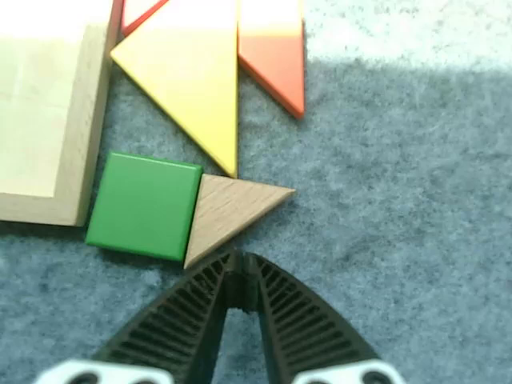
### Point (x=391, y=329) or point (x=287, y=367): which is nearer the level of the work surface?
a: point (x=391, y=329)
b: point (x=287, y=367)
a

